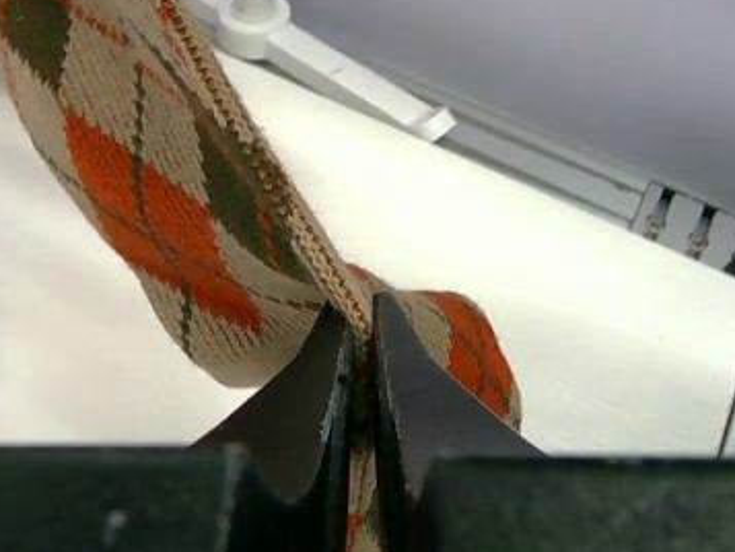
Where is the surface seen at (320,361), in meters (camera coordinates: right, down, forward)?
(-0.006, 0.011, 0.110)

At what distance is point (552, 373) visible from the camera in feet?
1.48

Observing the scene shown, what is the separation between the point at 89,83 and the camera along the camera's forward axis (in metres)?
0.16

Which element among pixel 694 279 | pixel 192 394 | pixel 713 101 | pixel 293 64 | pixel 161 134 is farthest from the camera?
pixel 293 64

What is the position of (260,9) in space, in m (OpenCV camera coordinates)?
(-0.081, -0.202, 0.601)

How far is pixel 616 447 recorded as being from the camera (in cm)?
42.6

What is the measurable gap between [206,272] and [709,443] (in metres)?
0.36

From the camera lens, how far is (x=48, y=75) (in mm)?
161

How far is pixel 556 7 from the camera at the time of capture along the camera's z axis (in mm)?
549

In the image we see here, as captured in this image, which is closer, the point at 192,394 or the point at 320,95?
the point at 192,394

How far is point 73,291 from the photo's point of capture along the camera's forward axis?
0.46 metres

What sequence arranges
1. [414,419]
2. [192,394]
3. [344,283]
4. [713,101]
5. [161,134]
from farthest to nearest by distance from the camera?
[713,101], [192,394], [161,134], [344,283], [414,419]

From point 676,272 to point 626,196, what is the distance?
0.08 metres

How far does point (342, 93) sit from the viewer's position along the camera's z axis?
0.58 metres

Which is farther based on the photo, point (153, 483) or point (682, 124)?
point (682, 124)

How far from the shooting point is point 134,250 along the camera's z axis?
0.17 meters

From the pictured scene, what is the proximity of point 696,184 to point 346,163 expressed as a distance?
25.5cm

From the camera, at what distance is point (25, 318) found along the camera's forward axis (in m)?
0.45

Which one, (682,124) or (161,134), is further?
(682,124)

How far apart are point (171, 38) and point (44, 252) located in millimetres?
384

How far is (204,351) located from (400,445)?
101mm

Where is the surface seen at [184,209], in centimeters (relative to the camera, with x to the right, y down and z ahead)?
(-3.5, -1.3, 15.6)

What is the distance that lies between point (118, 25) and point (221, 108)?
31mm
